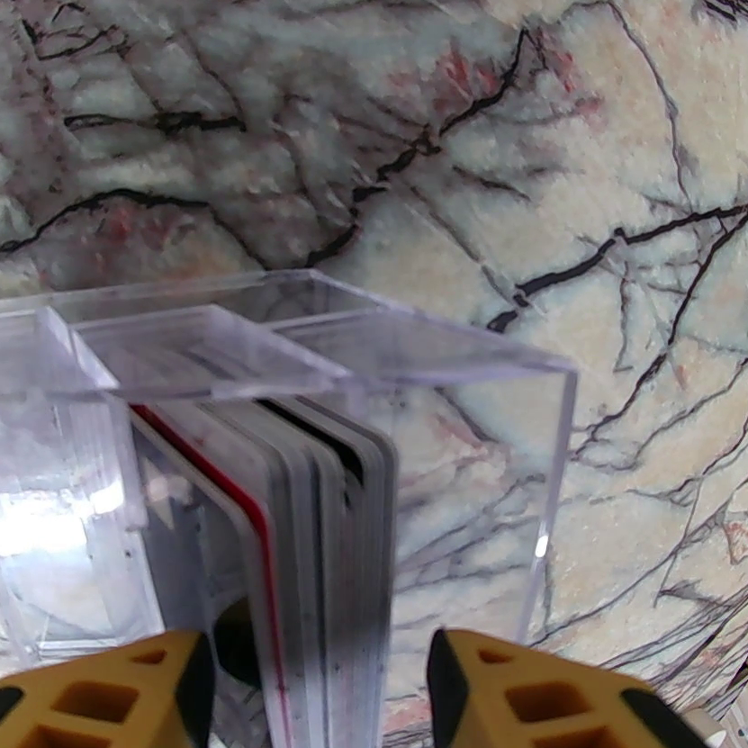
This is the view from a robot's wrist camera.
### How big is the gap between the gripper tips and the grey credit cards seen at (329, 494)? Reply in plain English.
Measured from the fingertips, the grey credit cards seen at (329, 494) is 28 mm away.

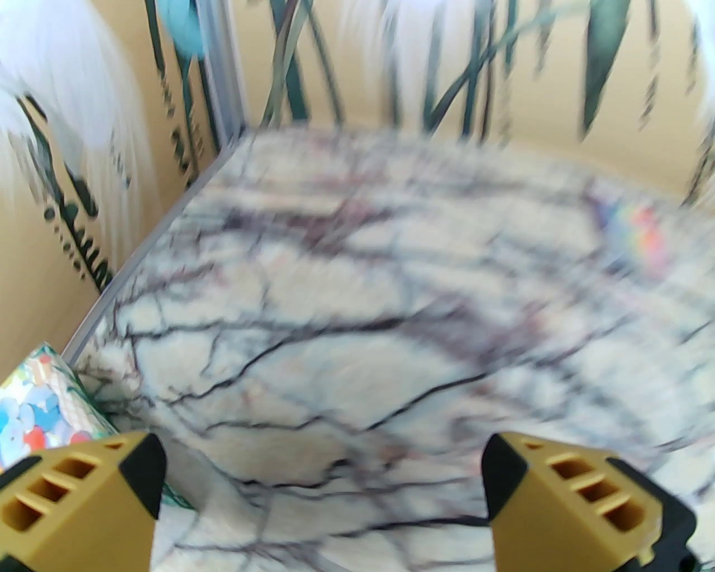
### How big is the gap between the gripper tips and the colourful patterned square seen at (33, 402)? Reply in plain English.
Measured from the fingertips, the colourful patterned square seen at (33, 402) is 169 mm away.

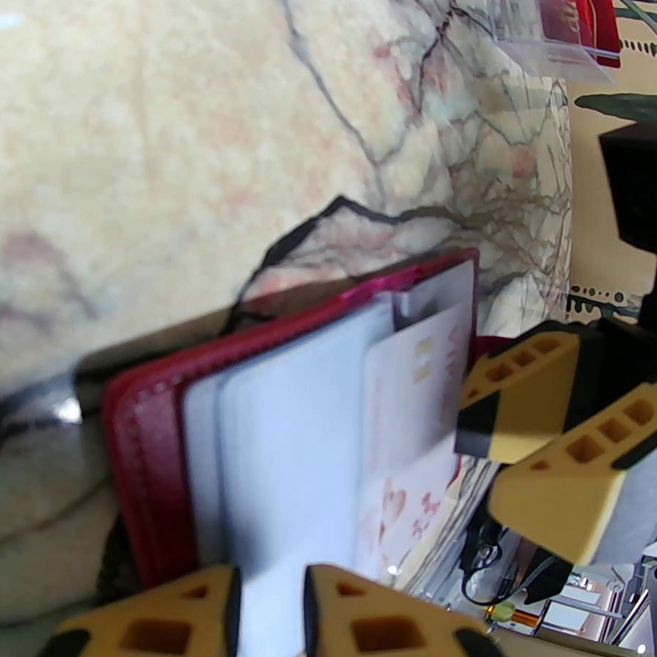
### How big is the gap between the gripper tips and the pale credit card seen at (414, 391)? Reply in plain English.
Measured from the fingertips, the pale credit card seen at (414, 391) is 68 mm away.

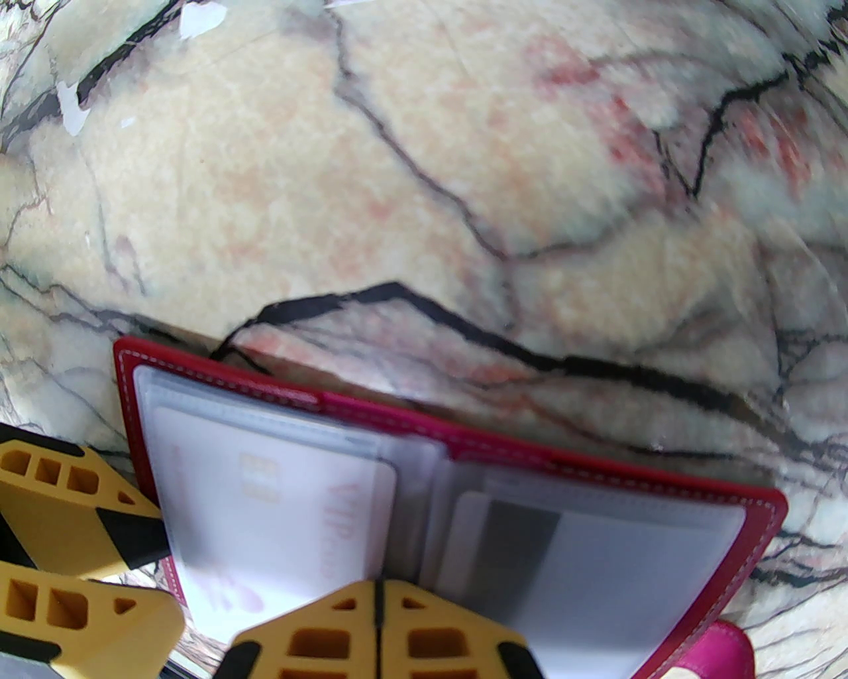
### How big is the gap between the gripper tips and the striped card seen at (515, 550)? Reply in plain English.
Measured from the fingertips, the striped card seen at (515, 550) is 30 mm away.

